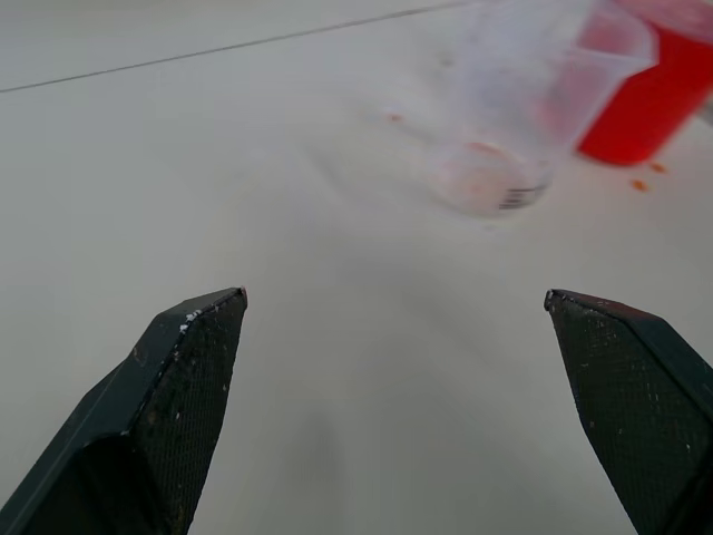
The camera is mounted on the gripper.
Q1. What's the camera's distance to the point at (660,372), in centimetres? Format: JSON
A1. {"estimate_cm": 6.5}

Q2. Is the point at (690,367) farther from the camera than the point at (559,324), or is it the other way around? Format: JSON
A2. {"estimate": "point at (559,324)"}

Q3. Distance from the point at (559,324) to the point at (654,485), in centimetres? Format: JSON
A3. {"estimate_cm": 3.6}

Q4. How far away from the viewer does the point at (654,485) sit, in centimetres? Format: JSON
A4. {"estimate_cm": 6.6}

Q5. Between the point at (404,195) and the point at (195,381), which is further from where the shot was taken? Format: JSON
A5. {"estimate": "point at (404,195)"}

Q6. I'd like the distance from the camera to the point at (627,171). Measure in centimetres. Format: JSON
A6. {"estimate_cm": 27.9}

